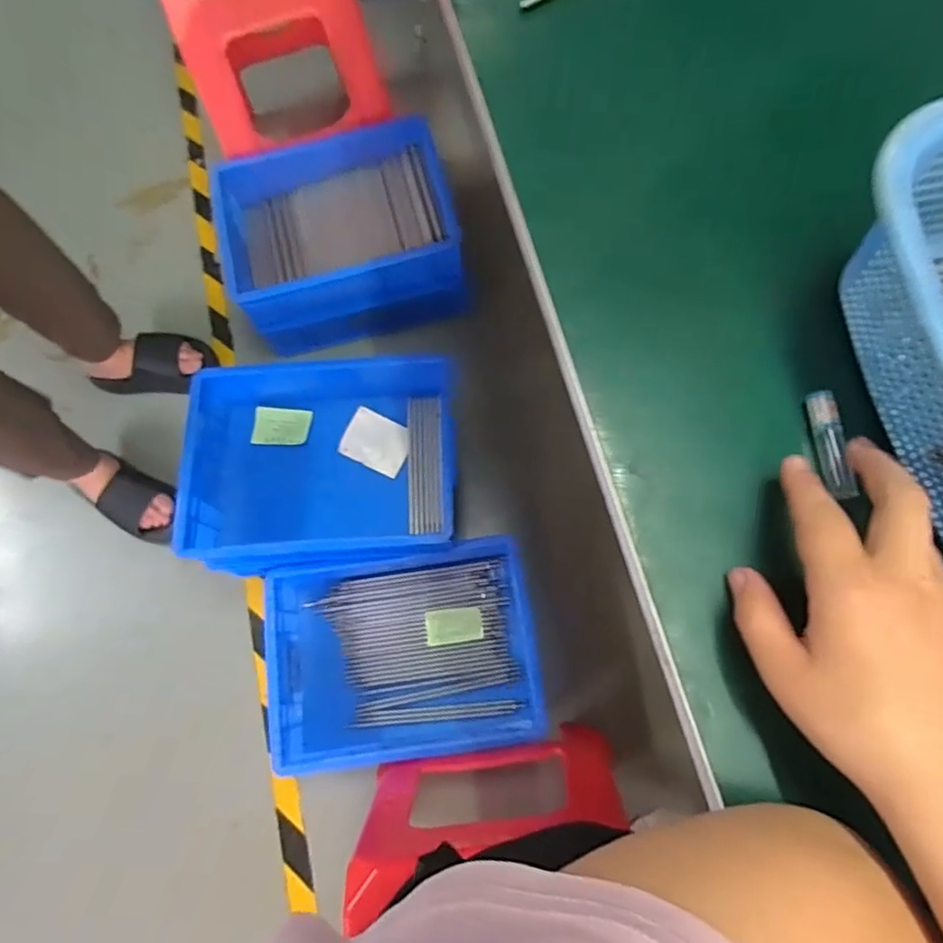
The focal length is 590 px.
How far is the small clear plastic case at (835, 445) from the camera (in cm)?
31.2
